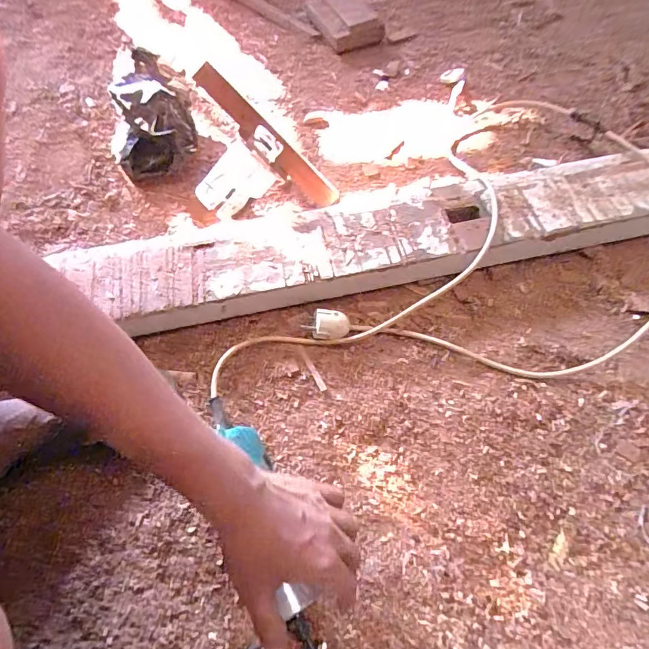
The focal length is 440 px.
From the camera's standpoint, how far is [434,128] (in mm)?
786

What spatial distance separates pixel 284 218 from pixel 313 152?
231 millimetres

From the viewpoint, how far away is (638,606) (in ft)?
1.326

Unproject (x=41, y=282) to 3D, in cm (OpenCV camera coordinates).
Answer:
(-15.8, -2.3, 24.5)

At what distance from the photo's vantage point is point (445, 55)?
0.912m

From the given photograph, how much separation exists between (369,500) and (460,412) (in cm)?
14.5

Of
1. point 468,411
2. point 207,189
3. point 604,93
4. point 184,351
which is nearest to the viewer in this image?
point 468,411

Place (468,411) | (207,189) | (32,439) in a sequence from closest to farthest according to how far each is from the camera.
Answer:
(32,439) < (468,411) < (207,189)

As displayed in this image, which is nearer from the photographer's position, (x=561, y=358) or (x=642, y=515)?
(x=642, y=515)

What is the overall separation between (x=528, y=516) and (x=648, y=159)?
579mm

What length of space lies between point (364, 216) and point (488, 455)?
13.42 inches

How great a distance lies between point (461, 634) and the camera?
395 millimetres

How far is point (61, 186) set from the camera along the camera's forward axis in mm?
748

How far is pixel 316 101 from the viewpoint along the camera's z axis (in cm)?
86.6

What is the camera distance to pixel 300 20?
106.8 centimetres

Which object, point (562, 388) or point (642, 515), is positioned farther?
point (562, 388)

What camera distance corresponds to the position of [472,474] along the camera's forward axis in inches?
18.66

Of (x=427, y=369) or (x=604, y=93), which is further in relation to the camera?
(x=604, y=93)

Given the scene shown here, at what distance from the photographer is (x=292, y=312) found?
58.2 centimetres

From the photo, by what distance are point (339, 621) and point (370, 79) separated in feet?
3.051

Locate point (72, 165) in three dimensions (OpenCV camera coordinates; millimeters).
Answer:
(-450, -284, 785)

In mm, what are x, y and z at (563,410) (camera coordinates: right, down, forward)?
(276, 99, 507)

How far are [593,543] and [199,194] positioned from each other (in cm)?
64.2
